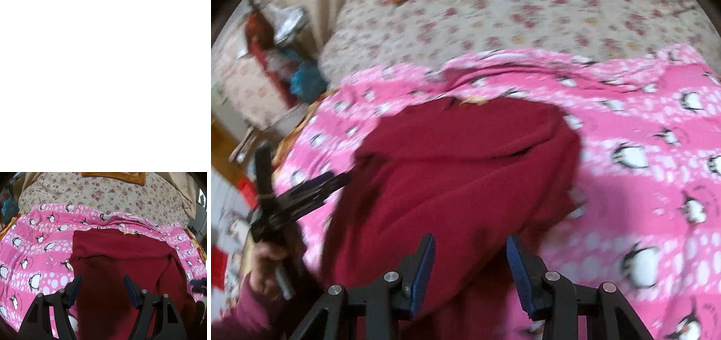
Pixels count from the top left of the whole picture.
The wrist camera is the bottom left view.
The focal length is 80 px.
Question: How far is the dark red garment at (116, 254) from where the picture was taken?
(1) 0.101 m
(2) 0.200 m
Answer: 2

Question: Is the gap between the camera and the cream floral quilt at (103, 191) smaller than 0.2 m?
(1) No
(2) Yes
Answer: 1

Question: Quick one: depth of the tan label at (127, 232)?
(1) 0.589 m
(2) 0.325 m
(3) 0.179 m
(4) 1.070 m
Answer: 2

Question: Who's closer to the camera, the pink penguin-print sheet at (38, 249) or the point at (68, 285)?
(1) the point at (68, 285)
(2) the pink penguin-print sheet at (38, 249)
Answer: 1

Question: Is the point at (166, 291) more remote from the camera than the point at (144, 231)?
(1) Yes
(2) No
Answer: 2

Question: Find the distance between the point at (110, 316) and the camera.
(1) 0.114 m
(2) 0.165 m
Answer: 1

